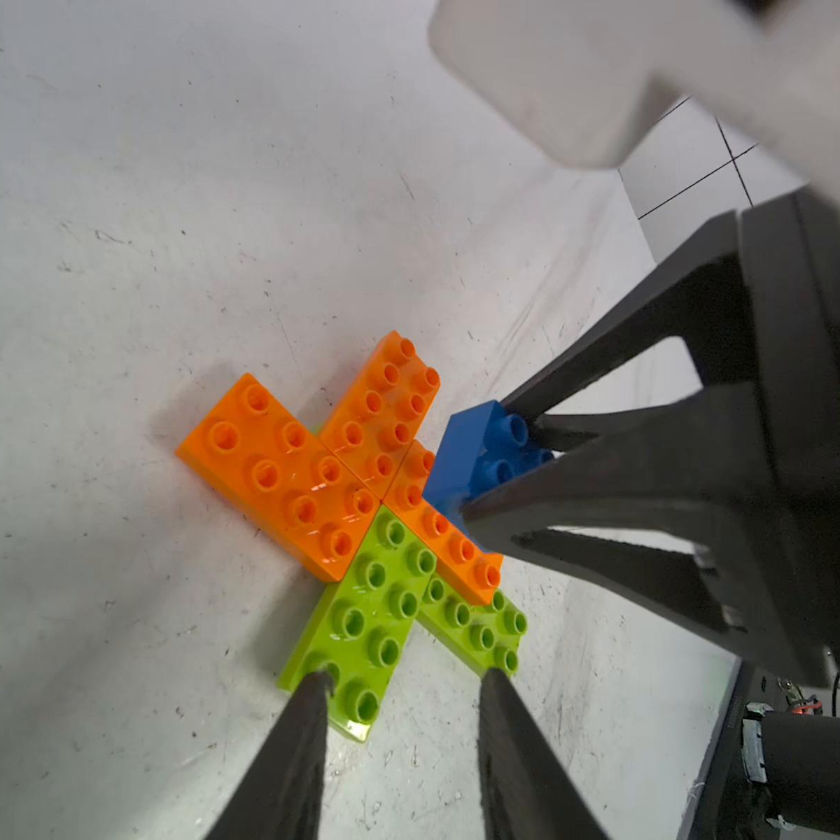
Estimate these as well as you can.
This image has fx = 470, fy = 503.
Q: Would the lime-green brick @ [365, 614] have a smaller row number than the blue brick @ [486, 453] in an image array where row 0 is the top?
A: No
Q: Facing the same way as the lens, would the orange brick @ [253, 450] be off to your left or right?
A: Left
Q: If each object's y is its pixel distance from the top edge of the image, which is nearer zero, the lime-green brick @ [365, 614] or the orange brick @ [253, 450]?
A: The orange brick
Q: After rotating the frame by 180°, which direction from the orange brick @ [253, 450], left or right, would you look to find the blue brick @ [486, 453]?
A: Left
